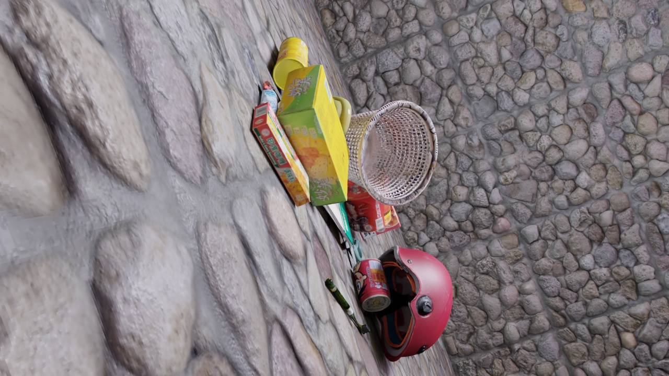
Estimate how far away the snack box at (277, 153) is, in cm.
75.8
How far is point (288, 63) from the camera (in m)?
1.022
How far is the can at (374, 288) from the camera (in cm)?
100.2
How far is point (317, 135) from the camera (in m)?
0.843
